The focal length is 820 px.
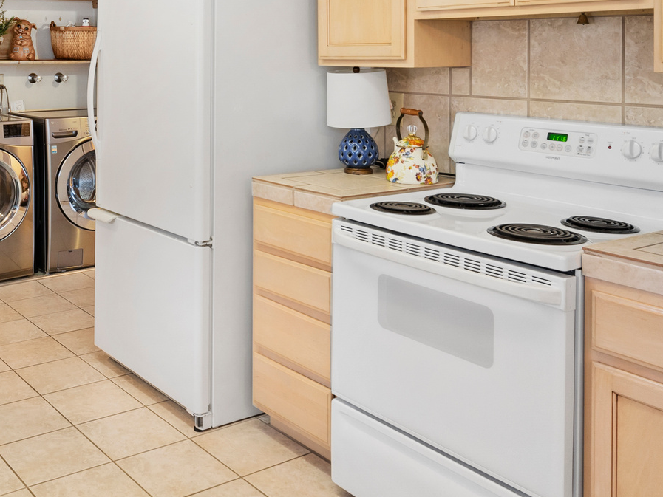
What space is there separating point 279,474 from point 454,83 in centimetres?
146

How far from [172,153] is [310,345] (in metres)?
0.82

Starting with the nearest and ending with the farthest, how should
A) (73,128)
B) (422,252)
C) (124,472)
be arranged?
1. (422,252)
2. (124,472)
3. (73,128)

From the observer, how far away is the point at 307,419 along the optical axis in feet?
9.15

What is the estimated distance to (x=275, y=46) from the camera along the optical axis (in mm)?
2917

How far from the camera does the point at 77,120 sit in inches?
182

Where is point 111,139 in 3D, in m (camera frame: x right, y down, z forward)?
(-0.89, -0.44, 3.21)

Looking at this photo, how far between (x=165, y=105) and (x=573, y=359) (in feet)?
5.26

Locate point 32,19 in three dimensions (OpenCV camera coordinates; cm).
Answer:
(-187, -143, 481)

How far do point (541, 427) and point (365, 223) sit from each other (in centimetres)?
69

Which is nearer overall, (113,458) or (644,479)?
(644,479)

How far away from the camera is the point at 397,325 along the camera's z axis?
2365mm

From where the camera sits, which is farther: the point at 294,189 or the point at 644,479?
the point at 294,189

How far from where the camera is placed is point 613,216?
8.02 feet

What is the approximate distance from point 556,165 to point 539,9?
0.47 meters

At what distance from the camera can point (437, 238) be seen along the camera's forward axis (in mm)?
2185

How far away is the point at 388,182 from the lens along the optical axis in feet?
9.39

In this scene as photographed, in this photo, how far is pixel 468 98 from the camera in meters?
2.94

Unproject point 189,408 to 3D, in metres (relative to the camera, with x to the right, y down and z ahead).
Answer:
(-0.52, 0.57, 2.98)

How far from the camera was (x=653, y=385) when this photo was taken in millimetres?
1901

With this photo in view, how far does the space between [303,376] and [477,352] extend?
79 centimetres

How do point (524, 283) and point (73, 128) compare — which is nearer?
point (524, 283)

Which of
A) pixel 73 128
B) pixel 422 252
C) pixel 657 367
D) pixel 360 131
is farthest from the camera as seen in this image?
pixel 73 128
